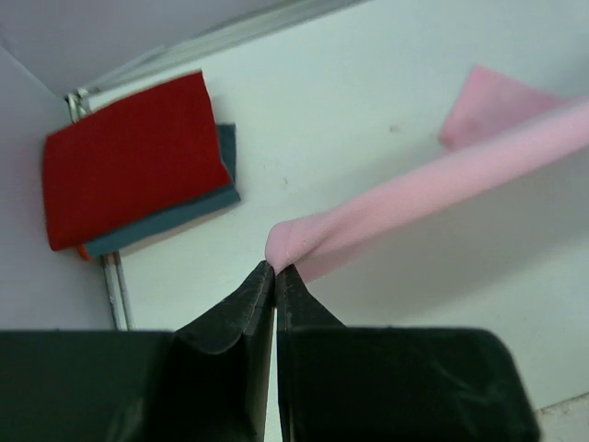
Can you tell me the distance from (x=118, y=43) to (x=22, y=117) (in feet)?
0.661

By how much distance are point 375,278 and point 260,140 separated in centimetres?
28.9

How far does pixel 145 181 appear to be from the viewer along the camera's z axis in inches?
19.58

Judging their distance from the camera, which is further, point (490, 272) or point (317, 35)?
point (317, 35)

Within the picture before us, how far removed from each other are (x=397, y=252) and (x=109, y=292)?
46.5 cm

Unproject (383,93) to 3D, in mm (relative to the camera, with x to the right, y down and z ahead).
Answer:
(154, -222, 597)

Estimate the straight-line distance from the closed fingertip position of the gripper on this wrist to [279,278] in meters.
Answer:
0.028

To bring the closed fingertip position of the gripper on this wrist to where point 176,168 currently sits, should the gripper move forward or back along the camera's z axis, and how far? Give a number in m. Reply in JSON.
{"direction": "forward", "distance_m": 0.347}

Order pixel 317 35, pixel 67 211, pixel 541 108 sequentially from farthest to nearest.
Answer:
1. pixel 317 35
2. pixel 541 108
3. pixel 67 211

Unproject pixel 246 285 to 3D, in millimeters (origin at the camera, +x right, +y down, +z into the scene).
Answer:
(-14, 18, 113)

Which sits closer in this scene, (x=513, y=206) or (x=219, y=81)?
(x=513, y=206)

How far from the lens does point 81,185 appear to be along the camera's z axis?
0.513 m

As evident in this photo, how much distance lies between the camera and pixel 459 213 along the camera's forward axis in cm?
53.2

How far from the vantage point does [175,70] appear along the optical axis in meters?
0.655

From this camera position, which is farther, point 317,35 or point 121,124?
point 317,35

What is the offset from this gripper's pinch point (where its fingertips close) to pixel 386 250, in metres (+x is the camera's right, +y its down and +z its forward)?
(0.147, 0.017, 0.381)

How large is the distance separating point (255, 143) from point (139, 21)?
28.2 cm

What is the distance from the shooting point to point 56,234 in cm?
49.9

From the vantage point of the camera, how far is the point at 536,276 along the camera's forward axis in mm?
499

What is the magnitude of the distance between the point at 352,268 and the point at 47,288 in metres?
0.418

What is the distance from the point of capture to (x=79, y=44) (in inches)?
23.43

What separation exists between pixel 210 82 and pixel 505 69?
500mm

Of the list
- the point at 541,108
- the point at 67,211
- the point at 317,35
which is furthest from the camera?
the point at 317,35

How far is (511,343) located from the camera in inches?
18.97

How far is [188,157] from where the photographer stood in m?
0.497

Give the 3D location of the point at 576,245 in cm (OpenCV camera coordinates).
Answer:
(40.5, 2.6, 50.3)

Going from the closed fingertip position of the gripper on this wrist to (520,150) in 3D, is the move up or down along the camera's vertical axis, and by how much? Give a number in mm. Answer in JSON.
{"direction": "up", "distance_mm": 61}
